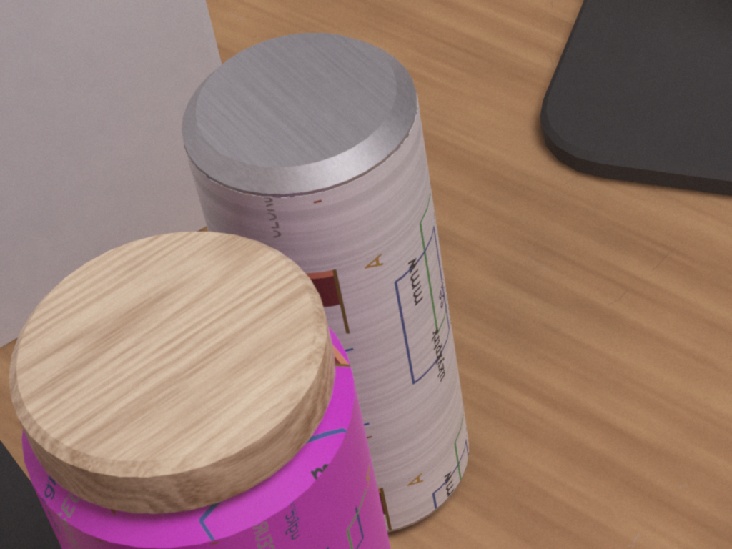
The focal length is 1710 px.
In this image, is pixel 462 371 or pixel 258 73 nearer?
pixel 258 73

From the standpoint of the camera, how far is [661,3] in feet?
1.898

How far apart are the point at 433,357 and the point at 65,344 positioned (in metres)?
0.122

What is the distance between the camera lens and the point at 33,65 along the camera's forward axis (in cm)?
47.2

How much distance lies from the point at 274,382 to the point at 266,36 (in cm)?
32.2

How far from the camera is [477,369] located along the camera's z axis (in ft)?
1.614

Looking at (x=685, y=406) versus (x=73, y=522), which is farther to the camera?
(x=685, y=406)

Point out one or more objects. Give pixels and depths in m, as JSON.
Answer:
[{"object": "jar", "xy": [193, 404], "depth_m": 0.307}]

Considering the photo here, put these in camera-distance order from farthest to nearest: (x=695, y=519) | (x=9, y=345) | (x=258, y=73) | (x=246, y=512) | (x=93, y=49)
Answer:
(x=9, y=345)
(x=93, y=49)
(x=695, y=519)
(x=258, y=73)
(x=246, y=512)

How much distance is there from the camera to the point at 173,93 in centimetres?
50.8

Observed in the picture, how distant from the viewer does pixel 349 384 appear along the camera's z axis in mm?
331

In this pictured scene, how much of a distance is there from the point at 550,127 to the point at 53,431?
0.898 ft

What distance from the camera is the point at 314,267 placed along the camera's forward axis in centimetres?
37.9

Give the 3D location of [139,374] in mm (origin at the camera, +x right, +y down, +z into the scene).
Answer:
(-42, 18, 314)

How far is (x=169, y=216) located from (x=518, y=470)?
144 millimetres

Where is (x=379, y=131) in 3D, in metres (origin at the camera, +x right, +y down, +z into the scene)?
(0.003, -0.031, 0.367)

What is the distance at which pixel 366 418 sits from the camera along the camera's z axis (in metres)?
0.418

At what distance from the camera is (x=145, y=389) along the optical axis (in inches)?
12.24
